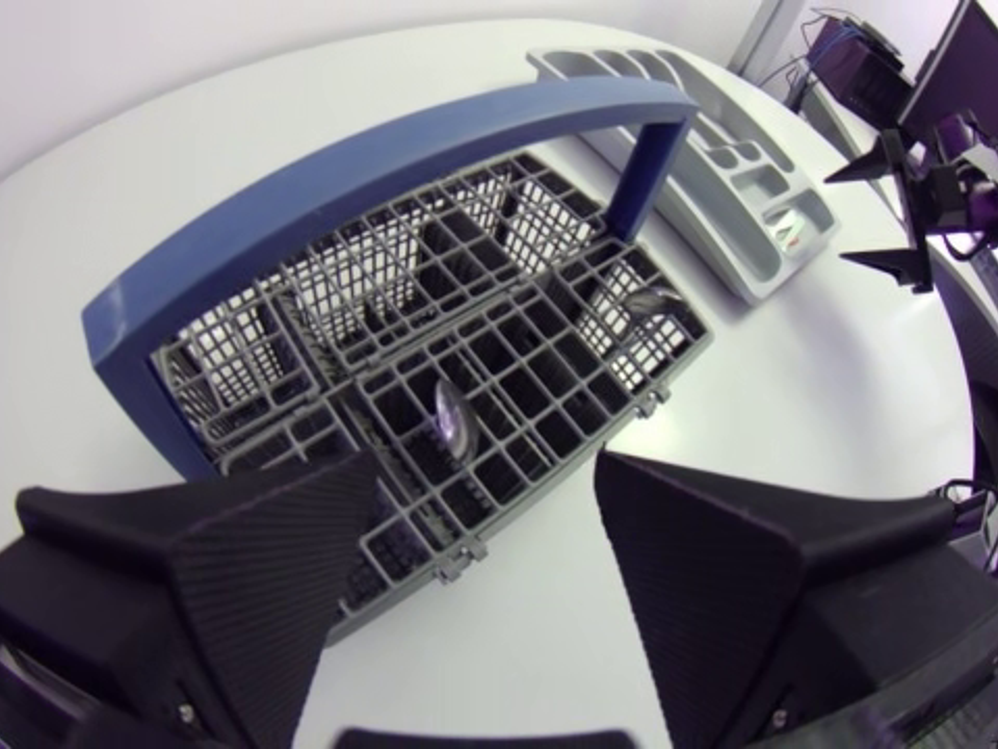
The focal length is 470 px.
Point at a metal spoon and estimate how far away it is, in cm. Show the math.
Location: (445, 423)
Edges: (436, 384), (473, 457)
Apparent size = sqrt((473 - 436)**2 + (457 - 384)**2) = 82 px
Real size ~ 3.0 cm
Distance = focal length * real size / apparent size = 470 * 3.0 / 82 = 17.2 cm
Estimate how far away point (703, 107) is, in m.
0.562
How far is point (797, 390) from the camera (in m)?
0.359
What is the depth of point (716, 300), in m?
0.390
